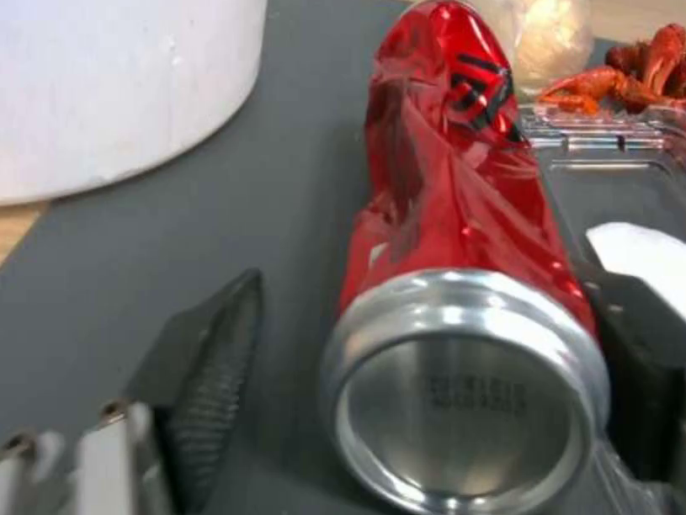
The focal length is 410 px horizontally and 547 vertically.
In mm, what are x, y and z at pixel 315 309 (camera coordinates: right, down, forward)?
(-11, 16, 168)

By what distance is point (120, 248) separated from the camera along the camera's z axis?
176 mm

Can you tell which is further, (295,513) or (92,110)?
(92,110)

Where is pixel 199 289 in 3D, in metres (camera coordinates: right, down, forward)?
(-0.057, 0.010, 0.168)

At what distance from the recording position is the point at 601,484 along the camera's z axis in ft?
0.381

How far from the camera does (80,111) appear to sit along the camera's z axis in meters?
0.156

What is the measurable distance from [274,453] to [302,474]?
0.033ft

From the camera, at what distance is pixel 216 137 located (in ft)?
0.781

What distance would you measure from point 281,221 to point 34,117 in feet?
0.320

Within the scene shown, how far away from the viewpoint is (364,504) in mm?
124

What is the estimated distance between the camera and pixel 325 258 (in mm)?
187

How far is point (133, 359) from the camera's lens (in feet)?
0.473

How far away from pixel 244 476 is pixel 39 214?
0.428 ft

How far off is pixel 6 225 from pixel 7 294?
0.102 ft

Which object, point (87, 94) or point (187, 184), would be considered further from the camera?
point (187, 184)

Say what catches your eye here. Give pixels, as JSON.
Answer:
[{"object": "red soda can", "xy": [460, 183]}]

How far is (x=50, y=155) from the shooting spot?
0.517 feet
